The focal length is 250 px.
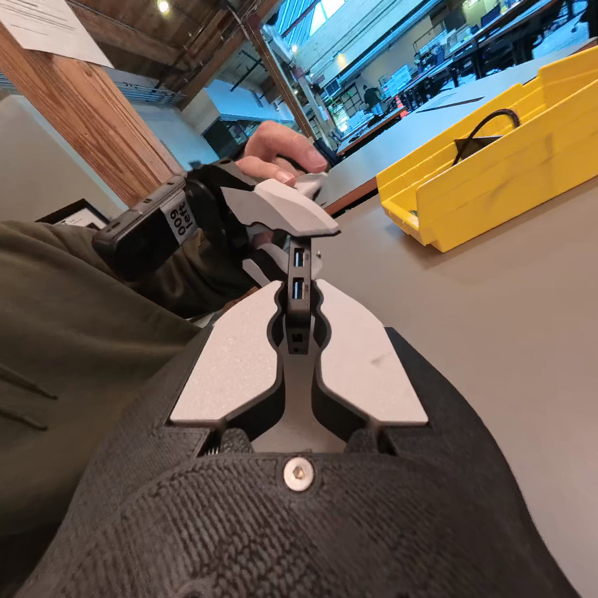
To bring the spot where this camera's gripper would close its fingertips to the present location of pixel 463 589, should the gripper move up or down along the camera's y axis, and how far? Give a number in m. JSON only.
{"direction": "down", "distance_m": 0.051}

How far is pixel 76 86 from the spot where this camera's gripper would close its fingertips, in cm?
99.6

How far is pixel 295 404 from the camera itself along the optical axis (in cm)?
28.5

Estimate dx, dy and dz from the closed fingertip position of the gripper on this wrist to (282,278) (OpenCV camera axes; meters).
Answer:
(-0.014, -0.010, 0.072)

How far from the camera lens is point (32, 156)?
8.167 ft

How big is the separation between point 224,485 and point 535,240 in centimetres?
36.1

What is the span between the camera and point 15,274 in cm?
28.7

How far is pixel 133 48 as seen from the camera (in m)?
3.220

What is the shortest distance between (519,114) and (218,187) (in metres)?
0.531

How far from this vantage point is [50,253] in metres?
0.323

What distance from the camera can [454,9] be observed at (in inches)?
176.66

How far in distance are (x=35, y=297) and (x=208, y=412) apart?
1.174 ft

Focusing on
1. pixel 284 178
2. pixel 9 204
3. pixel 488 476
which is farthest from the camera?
pixel 9 204

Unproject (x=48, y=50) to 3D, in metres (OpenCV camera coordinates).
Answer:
(-0.651, -0.646, 0.653)

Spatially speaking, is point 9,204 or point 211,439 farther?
point 9,204

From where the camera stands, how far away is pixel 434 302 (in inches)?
11.18

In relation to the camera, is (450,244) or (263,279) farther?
(450,244)

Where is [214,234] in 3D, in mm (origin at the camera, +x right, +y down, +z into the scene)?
(-75, -58, 225)

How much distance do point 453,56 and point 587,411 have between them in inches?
220.61

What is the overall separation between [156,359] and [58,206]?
3.411 meters

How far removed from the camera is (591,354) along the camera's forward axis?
6.56 inches

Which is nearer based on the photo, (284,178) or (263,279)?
(284,178)

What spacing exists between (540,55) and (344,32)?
3.355 meters

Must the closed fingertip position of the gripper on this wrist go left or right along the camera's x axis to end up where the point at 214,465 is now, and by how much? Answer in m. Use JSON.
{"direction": "left", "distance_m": 0.017}

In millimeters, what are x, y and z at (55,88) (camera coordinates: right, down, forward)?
(-667, -576, 687)

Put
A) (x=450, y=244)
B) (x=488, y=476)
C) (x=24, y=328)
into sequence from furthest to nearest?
(x=450, y=244) > (x=24, y=328) > (x=488, y=476)

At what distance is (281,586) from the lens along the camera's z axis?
0.123ft
